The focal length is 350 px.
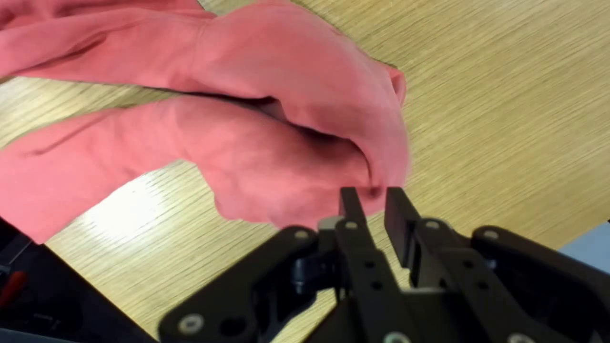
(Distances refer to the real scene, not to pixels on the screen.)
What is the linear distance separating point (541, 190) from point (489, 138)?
0.515 feet

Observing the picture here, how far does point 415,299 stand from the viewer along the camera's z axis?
0.302 feet

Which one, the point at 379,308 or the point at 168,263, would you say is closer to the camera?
the point at 379,308

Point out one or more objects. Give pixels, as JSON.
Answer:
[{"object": "cloth", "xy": [286, 62]}]

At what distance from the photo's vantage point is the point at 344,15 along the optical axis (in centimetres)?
44.3

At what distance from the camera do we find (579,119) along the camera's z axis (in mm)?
574

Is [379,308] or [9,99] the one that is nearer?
[379,308]

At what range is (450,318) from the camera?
0.086m

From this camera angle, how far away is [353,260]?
99mm

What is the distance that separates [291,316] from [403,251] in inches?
2.13

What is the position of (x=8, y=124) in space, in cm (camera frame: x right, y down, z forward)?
(-35.2, -5.6, 41.2)

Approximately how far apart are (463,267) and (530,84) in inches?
21.83

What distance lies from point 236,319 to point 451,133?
0.521m

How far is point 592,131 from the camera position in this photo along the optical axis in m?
0.587

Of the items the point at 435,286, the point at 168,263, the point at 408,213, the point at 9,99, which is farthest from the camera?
the point at 168,263

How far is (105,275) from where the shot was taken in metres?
0.531

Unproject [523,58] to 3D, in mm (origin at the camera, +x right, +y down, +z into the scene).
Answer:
(320, -169, 518)

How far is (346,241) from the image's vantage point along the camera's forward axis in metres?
0.117
